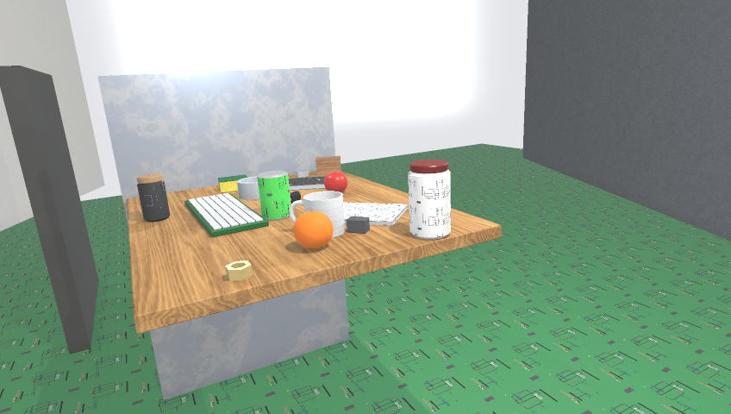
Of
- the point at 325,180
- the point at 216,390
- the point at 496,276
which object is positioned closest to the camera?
the point at 325,180

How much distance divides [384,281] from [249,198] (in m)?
1.299

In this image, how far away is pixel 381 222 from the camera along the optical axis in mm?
1015

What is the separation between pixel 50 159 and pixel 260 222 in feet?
4.500

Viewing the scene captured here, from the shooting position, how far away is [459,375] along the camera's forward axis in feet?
5.431

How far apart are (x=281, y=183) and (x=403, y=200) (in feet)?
1.088

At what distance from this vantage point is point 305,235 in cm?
85.7

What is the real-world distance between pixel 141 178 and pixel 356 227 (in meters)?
0.561

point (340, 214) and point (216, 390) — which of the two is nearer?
point (340, 214)

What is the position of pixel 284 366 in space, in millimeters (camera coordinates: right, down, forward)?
(-316, 621, 1766)

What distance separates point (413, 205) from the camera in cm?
90.4

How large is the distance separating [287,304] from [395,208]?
0.843m

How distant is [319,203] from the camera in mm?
932

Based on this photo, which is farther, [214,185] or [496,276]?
[496,276]

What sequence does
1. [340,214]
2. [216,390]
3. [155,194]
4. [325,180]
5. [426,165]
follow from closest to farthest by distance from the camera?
[426,165]
[340,214]
[155,194]
[325,180]
[216,390]

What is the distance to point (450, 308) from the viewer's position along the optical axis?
2.140 metres

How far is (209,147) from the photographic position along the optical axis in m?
1.508

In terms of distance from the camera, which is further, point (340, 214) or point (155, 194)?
point (155, 194)

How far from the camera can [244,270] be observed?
765mm

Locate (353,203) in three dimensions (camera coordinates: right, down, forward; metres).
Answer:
(-0.032, -0.008, 1.168)

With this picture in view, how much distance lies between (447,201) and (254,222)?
44.2cm

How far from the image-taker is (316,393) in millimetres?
1603

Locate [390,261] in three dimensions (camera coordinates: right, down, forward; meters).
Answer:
(0.048, 0.103, 0.858)
